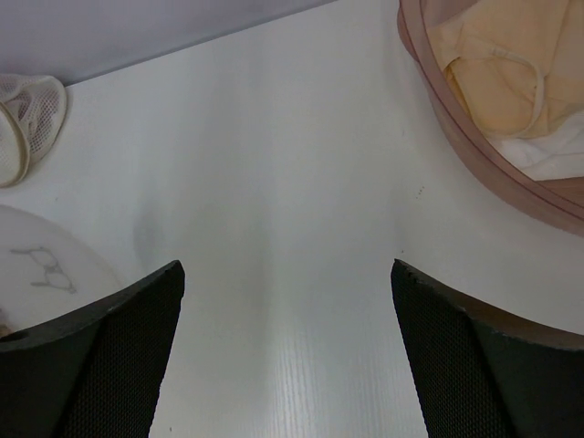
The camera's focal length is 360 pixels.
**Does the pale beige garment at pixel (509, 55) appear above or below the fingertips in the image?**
Above

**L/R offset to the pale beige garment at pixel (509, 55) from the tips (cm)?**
Right: 19.0 cm

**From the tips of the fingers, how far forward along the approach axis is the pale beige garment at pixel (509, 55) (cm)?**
21.9 cm

